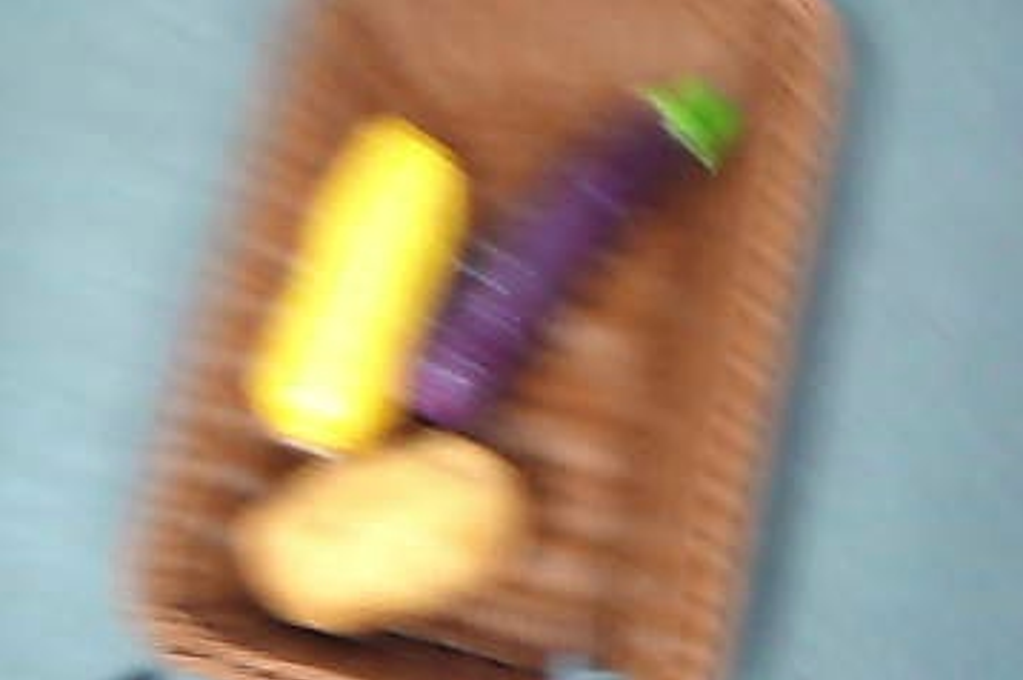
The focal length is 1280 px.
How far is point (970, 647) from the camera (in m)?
0.45
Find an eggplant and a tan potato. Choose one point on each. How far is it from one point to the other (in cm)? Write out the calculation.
Eggplant: pixel (681, 127), depth ~ 48.1 cm
Tan potato: pixel (370, 541), depth ~ 42.3 cm
Offset in the image plane ~ 19.0 cm
Depth offset = 48.1 - 42.3 = 5.8 cm
Total distance = sqrt(offset in the image plane**2 + depth offset**2) = sqrt(19.0**2 + 5.8**2) = 19.9 cm
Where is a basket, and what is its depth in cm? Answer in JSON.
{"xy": [495, 38], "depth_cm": 50.9}
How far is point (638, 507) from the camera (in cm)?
46.8
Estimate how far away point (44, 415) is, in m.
0.53
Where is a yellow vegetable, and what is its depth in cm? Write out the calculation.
Position in the image: (390, 212)
Edges: (307, 446), (417, 130)
Size in pixels = sqrt((417 - 307)**2 + (446 - 130)**2) = 335 px
Actual size ~ 12.9 cm
Depth = focal length * actual size / size in pixels = 1280 * 12.9 / 335 = 49.3 cm
